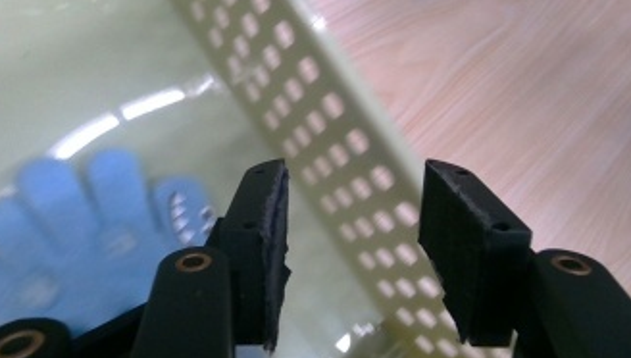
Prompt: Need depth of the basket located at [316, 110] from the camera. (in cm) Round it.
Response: Somewhere near 16 centimeters.

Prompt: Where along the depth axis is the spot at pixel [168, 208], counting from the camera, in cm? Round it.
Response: About 19 centimeters from the camera.

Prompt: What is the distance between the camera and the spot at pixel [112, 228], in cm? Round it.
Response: It's about 18 centimeters away.

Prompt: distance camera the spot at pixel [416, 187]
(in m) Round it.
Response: It's about 0.14 meters away.

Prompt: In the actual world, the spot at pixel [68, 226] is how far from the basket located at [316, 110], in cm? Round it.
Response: My estimate is 11 centimeters.

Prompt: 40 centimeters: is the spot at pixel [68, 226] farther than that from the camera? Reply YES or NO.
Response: NO

